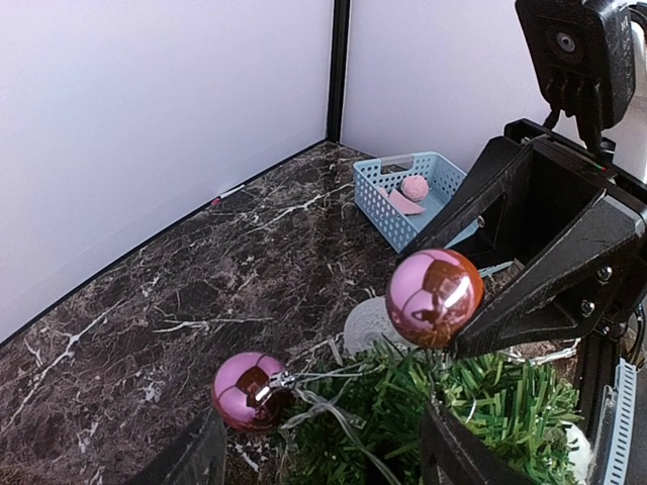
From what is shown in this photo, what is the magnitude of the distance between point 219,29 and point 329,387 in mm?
613

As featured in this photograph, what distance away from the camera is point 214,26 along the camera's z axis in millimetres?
512

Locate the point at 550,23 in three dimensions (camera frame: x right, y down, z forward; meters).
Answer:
(0.076, -0.071, 0.078)

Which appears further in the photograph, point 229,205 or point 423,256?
point 229,205

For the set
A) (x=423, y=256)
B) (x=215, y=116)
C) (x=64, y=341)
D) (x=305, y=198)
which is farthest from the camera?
(x=305, y=198)

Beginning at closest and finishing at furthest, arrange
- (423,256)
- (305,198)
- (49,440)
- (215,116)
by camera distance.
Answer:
(423,256) → (49,440) → (215,116) → (305,198)

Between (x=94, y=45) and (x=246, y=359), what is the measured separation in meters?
0.48

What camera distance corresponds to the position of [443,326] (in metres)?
0.11

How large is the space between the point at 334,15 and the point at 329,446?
0.89m

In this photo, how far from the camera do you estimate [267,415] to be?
6.48 inches

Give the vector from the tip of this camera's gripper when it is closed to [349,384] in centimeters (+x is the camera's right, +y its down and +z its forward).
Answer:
(1.2, 0.5, 4.6)

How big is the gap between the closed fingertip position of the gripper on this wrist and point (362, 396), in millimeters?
42

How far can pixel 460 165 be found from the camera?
30.88 inches

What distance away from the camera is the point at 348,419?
120 millimetres

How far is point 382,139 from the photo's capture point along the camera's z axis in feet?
2.92

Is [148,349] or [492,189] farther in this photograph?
[148,349]

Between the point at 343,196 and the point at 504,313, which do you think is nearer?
the point at 504,313

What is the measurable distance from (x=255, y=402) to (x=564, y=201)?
177mm

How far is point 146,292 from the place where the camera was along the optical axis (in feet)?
1.60

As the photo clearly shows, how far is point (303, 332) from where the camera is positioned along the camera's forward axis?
451 millimetres

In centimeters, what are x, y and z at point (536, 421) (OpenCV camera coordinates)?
(8.4, 6.7, 10.1)

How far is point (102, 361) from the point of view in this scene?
0.39m

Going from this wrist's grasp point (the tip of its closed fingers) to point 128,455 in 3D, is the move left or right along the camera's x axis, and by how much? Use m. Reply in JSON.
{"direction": "left", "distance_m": 0.213}

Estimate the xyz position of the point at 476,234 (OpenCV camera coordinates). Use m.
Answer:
(0.084, -0.005, 0.167)

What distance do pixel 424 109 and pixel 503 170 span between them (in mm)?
724

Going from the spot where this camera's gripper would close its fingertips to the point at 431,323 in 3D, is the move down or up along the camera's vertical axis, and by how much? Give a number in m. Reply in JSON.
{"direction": "up", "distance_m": 0.027}

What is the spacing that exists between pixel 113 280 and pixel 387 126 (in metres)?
0.73
